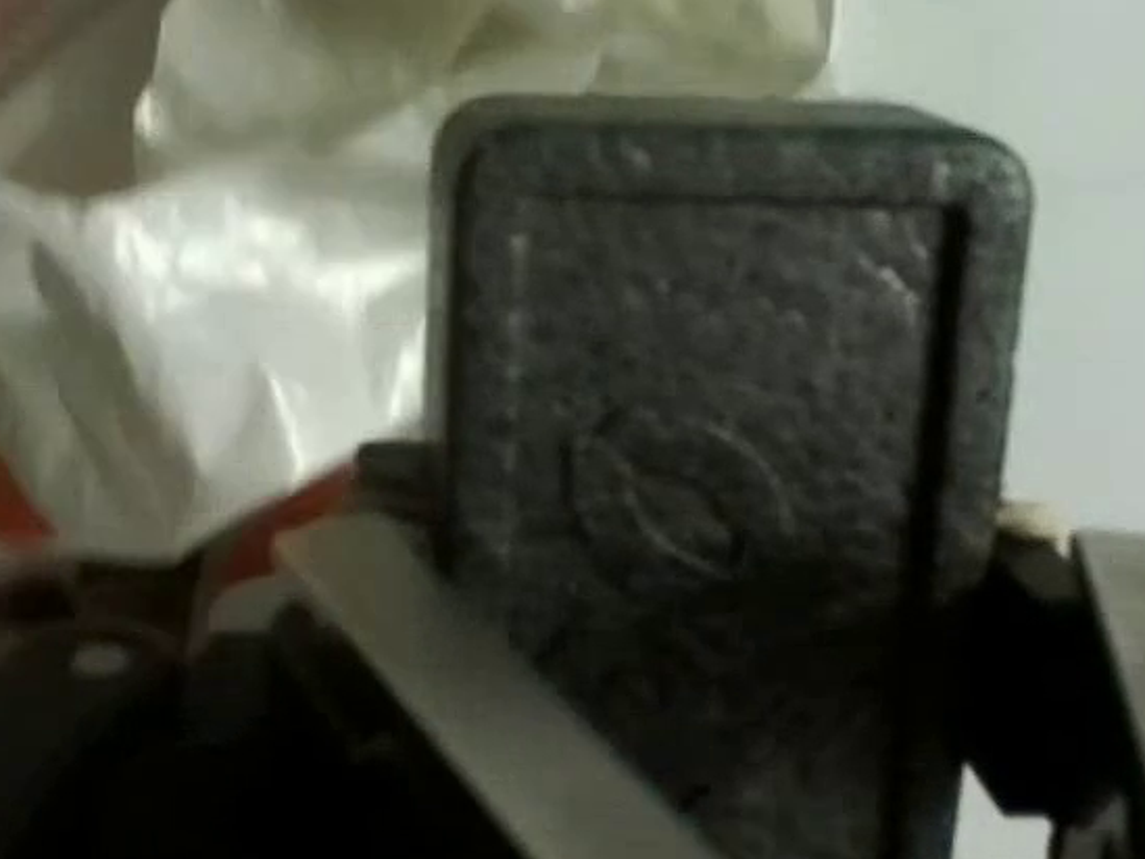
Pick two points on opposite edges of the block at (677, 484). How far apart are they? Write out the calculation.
Real span ≈ 4.6 cm
Opposite edges: (437, 479), (999, 493)
Span in the image = sqrt((999 - 437)^2 + (493 - 479)^2) = 562 px
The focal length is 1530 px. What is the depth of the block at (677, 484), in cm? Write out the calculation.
Depth = focal length * real span / span in the image = 1530 * 4.6 / 562 = 12.5 cm
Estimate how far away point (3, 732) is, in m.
0.105
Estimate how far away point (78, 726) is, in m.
0.106
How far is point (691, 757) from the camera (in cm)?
12.9
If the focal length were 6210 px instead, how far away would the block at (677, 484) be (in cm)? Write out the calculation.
Depth = focal length * real span / span in the image = 6210 * 4.6 / 562 = 50.8 cm
